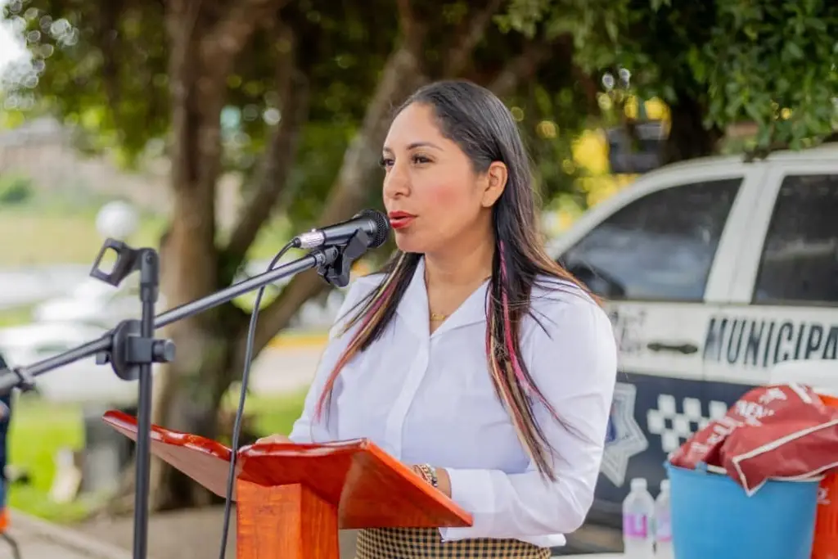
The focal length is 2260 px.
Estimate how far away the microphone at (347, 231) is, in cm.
419.1
